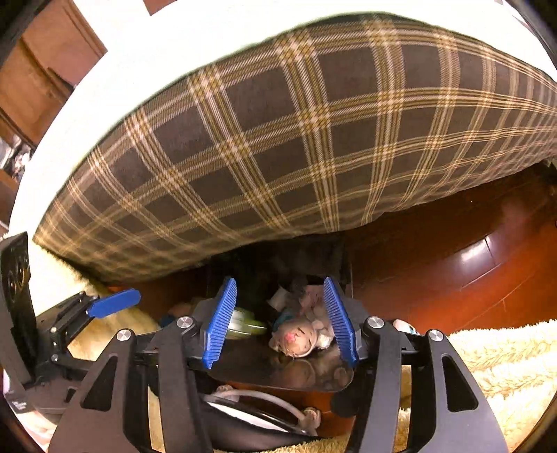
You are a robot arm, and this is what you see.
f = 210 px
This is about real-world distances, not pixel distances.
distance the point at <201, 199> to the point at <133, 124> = 59 millimeters
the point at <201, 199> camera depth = 119 millimeters
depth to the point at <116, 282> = 245 millimeters
